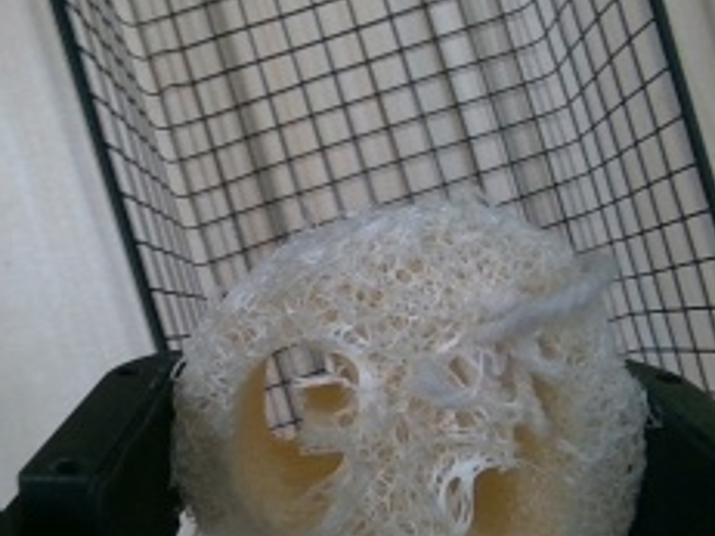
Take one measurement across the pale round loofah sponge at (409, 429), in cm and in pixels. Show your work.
Actual size ~ 5.3 cm
Edge pixels: (180, 484), (628, 377)
Size in the image = sqrt((628 - 180)**2 + (484 - 377)**2) = 461 px
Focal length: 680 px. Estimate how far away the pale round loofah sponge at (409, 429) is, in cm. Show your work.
Depth = focal length * actual size / size in the image = 680 * 5.3 / 461 = 7.8 cm
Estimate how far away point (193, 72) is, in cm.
24.9
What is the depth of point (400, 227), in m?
0.069
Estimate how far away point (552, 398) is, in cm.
7.1
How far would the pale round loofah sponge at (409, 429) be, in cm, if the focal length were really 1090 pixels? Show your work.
Depth = focal length * actual size / size in the image = 1090 * 5.3 / 461 = 12.5 cm
